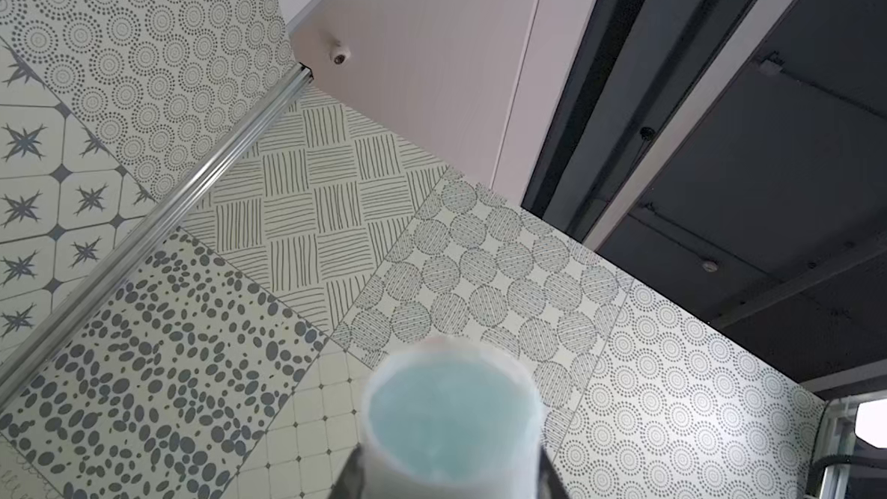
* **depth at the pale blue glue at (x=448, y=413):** 66 millimetres
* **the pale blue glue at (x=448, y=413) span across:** 17 millimetres
